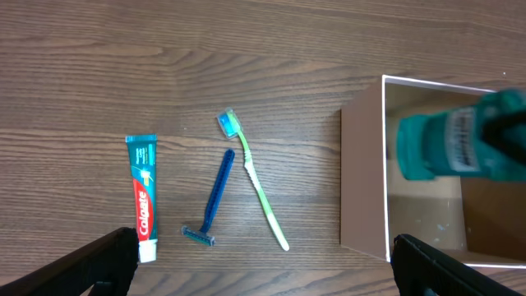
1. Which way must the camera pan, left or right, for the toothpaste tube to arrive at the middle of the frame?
left
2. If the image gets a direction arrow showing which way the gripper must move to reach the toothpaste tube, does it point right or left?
left
